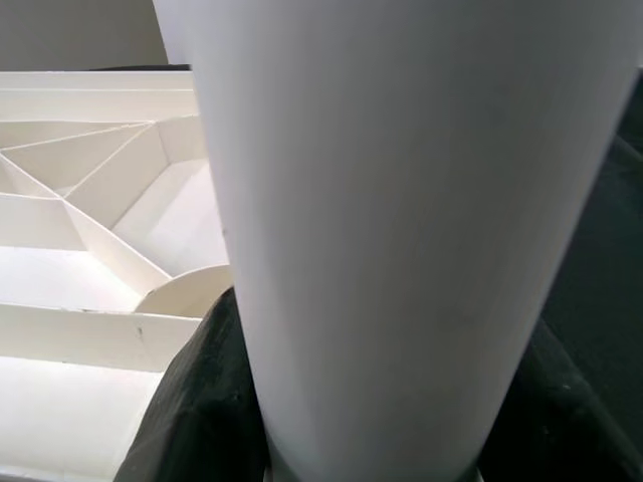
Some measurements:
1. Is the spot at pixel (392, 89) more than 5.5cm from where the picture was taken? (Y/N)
N
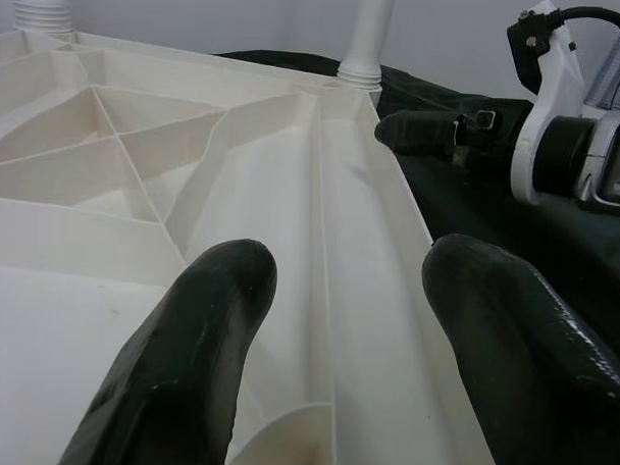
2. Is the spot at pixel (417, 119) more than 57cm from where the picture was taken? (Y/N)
N
